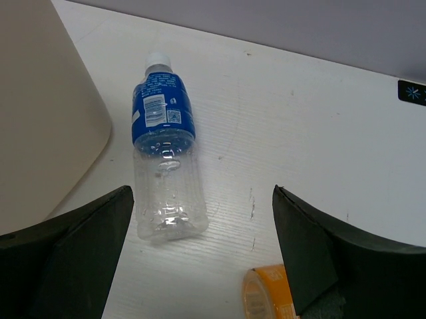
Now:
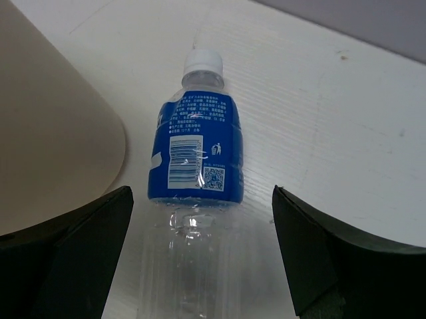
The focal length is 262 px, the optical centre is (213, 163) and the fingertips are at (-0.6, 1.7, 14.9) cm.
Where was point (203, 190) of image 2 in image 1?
[168, 123]
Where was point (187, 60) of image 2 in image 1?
[146, 61]
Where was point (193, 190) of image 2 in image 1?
[162, 124]
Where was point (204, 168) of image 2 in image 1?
[167, 111]
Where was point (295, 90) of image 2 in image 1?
[221, 76]
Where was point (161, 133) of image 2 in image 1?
[137, 100]
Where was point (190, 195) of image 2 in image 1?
[161, 127]
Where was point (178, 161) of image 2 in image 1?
[150, 111]
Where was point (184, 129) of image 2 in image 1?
[151, 92]
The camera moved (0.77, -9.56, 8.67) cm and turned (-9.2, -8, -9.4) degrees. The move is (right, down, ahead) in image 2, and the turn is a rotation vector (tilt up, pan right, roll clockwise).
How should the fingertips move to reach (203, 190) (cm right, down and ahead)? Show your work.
In image 1: (168, 123)
Lens distortion: small
Without the rotation = (168, 123) rotated by (9.2, 8, 9.4) degrees = (215, 75)
Parallax in y = 75 - 190 = -115 px
Pixels from centre = 75 - 163 = -88 px
Depth = (focal length * move down - pixels from centre * move ahead) / parallax = (262 * (-9.56) - (-88) * 8.67) / (-115) = (-2504.72 - (-762.96)) / (-115) = -1741.76 / (-115) = 15.1 cm
Right of the camera = (x - centre x) * depth / focal length = (203 - 213) * 15.1 / 262 = -0.6 cm
Down from the camera = (y - centre y) * depth / focal length = (190 - 163) * 15.1 / 262 = 1.6 cm
Offset = (right, down, depth) - fingertips = (-0.6, 1.6, 15.1) - (-0.6, 1.7, 14.9) = (0.0, -0.1, 0.2) cm
Between the fingers? yes
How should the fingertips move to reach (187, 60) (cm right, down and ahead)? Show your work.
In image 1: (146, 61)
Lens distortion: small
Without the rotation = (146, 61) rotated by (9.2, 8, 9.4) degrees = (202, 4)
Parallax in y = 4 - 60 = -56 px
Pixels from centre = 4 - 163 = -159 px
Depth = (focal length * move down - pixels from centre * move ahead) / parallax = (262 * (-9.56) - (-159) * 8.67) / (-56) = (-2504.72 - (-1378.53)) / (-56) = -1126.19 / (-56) = 20.1 cm
Right of the camera = (x - centre x) * depth / focal length = (187 - 213) * 20.1 / 262 = -2.0 cm
Down from the camera = (y - centre y) * depth / focal length = (60 - 163) * 20.1 / 262 = -7.9 cm
Offset = (right, down, depth) - fingertips = (-2.0, -7.9, 20.1) - (-0.6, 1.7, 14.9) = (-1.4, -9.6, 5.2) cm
Between the fingers? no
